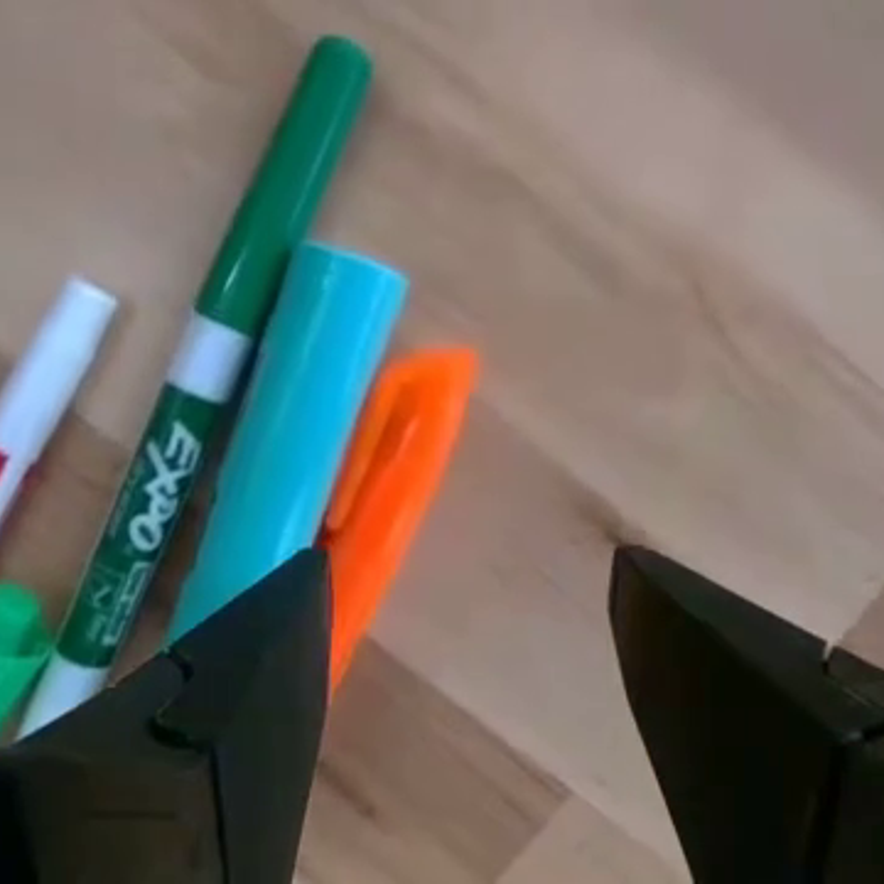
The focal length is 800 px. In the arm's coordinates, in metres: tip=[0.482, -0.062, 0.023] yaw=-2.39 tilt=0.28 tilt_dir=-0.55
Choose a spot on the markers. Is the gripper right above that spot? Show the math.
Markers: pixel (303, 389)
Going straight down, the gripper lands at: (475, 540)
Gap right in the picture ~ -0.026 m
Gap up in the picture ~ 0.026 m
Picture right, in the arm's axes = (cos(yaw), sin(yaw)) = (cos(-2.39), sin(-2.39)) = (-0.731, -0.683)
Picture up, in the arm's axes = (-sin(yaw), cos(yaw)) = (0.683, -0.731)
Move = gap right * picture right + gap up * picture up = -0.026 * (-0.731, -0.683) + 0.026 * (0.683, -0.731) = (0.037, -0.001) m
New position = tip + move = (0.482, -0.062) + (0.037, -0.001) = (0.519, -0.063) m
Length of the move = sqrt(0.037**2 + (-0.001)**2) = 0.037 m
Lined up (within 0.02 m)? 0.037 >= 0.02, so no
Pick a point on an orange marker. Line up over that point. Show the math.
Orange marker: pixel (389, 502)
Going straight down, the gripper lands at: (475, 540)
Gap right in the picture ~ -0.014 m
Gap up in the picture ~ 0.008 m
Picture right, in the arm's axes = (cos(yaw), sin(yaw)) = (cos(-2.39), sin(-2.39)) = (-0.731, -0.683)
Picture up, in the arm's axes = (-sin(yaw), cos(yaw)) = (0.683, -0.731)
Move = gap right * picture right + gap up * picture up = -0.014 * (-0.731, -0.683) + 0.008 * (0.683, -0.731) = (0.016, 0.004) m
New position = tip + move = (0.482, -0.062) + (0.016, 0.004) = (0.498, -0.058) m
Length of the move = sqrt(0.016**2 + 0.004**2) = 0.016 m
Lined up already (within 0.02 m)? 0.016 < 0.02, so yes
